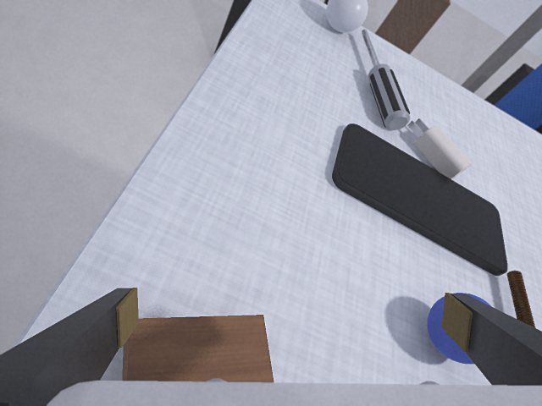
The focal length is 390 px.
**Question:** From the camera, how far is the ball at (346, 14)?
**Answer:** 39.5 cm from the camera.

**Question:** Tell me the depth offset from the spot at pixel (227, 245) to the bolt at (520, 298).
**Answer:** It's 5.9 cm farther away.

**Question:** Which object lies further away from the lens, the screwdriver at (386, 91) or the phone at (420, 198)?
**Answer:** The more distant is the screwdriver.

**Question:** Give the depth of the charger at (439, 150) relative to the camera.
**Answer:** It's about 34.0 cm away.

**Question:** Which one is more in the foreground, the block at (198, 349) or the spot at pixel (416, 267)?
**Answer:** The closer one is the block at (198, 349).

